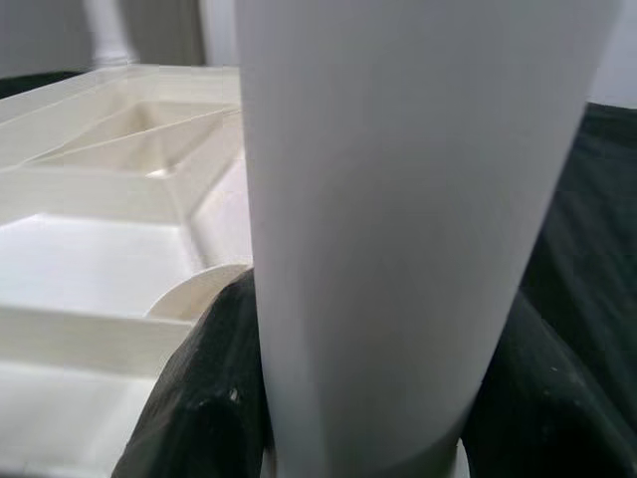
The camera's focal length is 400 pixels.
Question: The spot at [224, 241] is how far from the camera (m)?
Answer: 0.24m.

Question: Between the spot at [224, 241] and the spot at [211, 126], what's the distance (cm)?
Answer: 15cm.

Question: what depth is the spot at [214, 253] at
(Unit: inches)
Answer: 9in.

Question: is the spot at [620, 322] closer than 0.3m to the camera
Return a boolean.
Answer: True

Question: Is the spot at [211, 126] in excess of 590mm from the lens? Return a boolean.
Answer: False

